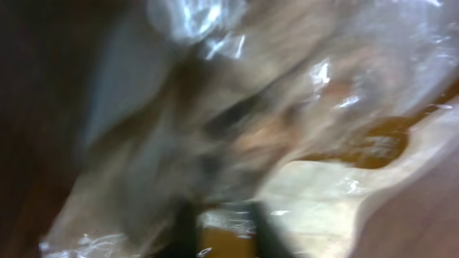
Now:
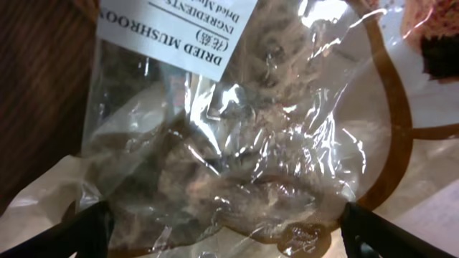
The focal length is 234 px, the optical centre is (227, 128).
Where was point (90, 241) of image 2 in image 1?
on the gripper
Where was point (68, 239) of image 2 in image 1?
on the gripper
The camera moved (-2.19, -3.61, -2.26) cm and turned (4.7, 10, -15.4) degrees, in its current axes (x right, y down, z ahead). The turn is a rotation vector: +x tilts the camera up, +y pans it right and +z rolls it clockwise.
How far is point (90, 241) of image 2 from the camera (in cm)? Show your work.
Match in image 1: it moves with the camera, so can't triangulate
Estimated depth ≈ 8.1 cm
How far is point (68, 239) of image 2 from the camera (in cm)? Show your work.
Match in image 1: it moves with the camera, so can't triangulate
Estimated depth ≈ 6.9 cm
